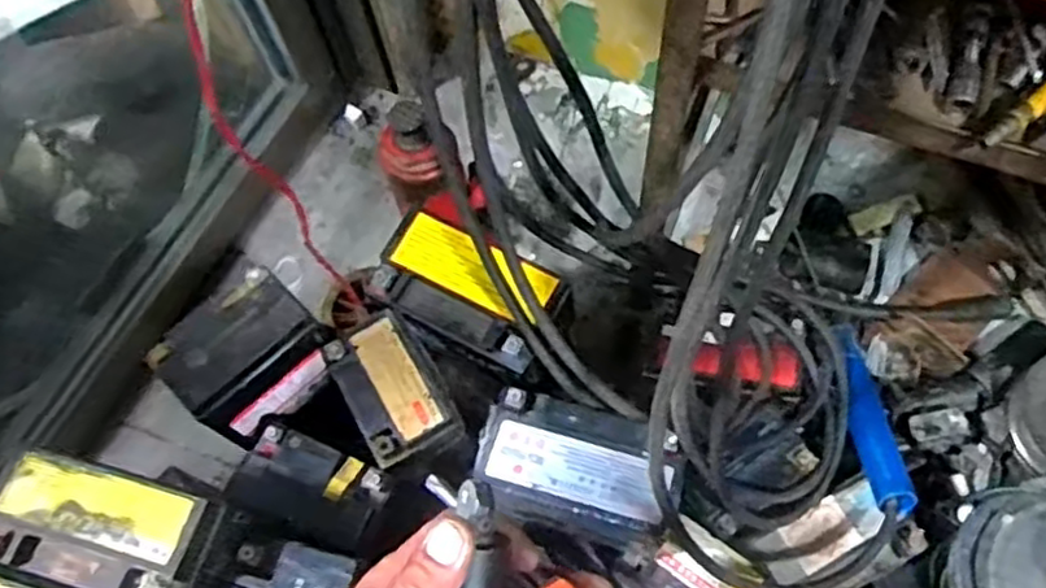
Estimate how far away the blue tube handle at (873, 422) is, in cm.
75.4
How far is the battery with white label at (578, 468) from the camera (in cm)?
65.2
